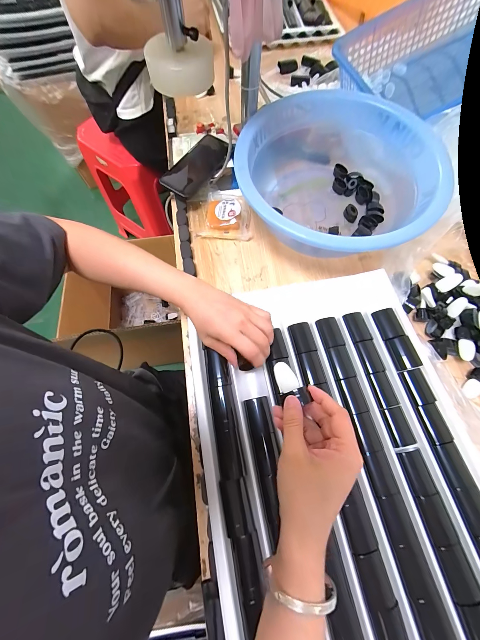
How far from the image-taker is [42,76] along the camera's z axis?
95.4cm

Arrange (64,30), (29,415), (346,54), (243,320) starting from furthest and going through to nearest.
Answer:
(64,30) > (346,54) > (243,320) > (29,415)

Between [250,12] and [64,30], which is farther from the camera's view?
[64,30]

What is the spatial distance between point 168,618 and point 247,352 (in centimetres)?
65.0

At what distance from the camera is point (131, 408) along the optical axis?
0.970ft

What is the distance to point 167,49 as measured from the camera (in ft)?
1.169

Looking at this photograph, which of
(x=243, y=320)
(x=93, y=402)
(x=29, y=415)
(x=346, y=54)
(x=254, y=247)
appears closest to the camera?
(x=29, y=415)

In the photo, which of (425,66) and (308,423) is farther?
(425,66)

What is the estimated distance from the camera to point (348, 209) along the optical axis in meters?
0.482

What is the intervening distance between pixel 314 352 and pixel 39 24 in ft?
4.859

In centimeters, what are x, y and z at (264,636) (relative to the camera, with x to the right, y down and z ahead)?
(2.0, 25.5, 19.4)

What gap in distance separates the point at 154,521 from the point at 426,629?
0.991ft

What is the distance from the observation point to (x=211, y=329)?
0.293m

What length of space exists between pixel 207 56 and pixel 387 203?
405 millimetres

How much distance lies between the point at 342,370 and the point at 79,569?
0.325 metres

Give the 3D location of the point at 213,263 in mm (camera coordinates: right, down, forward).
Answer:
(-51, -107, 457)

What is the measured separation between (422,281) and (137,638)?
589 millimetres

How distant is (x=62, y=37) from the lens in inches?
35.77

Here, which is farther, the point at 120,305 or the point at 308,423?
the point at 120,305

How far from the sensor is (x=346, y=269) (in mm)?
457

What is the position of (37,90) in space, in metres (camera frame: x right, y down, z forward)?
(-0.786, -0.888, 0.932)

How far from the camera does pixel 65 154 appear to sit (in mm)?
1195

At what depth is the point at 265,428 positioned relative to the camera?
319mm
